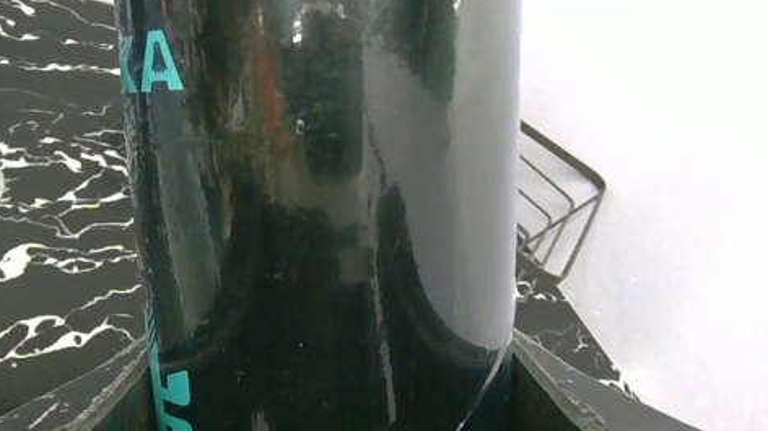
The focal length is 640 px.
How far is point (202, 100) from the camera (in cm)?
8.3
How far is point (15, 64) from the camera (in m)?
0.496
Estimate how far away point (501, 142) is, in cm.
9.4
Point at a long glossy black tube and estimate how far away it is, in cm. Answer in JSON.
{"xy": [318, 8], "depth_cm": 7.9}
